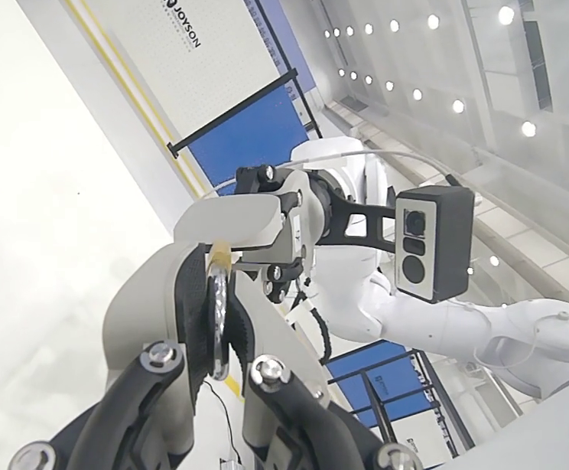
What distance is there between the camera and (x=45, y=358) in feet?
0.94

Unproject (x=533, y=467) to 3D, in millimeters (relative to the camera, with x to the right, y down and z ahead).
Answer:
(275, 252, 401)

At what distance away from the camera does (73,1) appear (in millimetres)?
2578

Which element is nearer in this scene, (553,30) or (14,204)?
(14,204)

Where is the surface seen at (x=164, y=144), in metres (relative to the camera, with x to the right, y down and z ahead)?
(-1.032, -0.791, 3.167)

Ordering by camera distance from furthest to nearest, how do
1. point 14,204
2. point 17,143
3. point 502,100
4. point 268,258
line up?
point 502,100, point 17,143, point 14,204, point 268,258

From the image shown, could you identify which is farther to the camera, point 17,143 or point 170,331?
point 17,143

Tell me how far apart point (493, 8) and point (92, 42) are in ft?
30.86

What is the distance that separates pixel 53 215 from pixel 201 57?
2828 millimetres

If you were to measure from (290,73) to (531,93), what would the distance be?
8497 millimetres

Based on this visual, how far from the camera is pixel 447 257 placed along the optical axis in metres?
0.24

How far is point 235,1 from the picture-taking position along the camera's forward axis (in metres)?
2.70

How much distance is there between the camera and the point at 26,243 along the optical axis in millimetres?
323

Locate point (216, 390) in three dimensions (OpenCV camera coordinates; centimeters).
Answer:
(-37.2, 86.2, 193.8)

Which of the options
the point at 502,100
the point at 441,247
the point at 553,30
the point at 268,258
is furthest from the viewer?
the point at 502,100

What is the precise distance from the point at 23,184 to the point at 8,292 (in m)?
0.13

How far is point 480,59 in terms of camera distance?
9.65m

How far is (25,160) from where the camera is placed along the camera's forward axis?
0.37m

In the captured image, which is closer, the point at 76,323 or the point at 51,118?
the point at 76,323

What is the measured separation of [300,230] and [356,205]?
0.07m

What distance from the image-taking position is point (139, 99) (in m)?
2.98

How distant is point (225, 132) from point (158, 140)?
58.4 centimetres

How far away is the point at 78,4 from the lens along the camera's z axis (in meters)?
2.60
